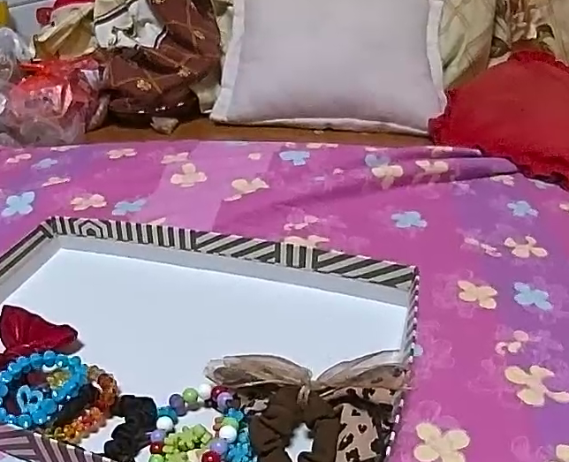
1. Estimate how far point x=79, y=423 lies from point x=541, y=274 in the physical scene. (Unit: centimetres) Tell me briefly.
Just about 41.4 cm.
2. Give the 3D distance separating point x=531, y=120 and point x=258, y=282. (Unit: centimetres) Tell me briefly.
Somewhere around 53.8 cm.
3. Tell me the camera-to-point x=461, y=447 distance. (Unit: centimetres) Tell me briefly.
Close to 29.7 cm.
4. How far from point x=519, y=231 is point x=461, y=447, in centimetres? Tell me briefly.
Just about 31.5 cm.
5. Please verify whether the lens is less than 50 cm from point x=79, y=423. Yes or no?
yes
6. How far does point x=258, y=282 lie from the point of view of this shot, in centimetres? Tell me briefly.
The camera is 43.7 cm from point x=258, y=282.
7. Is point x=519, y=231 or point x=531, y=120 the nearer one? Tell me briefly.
Pretty sure it's point x=519, y=231.
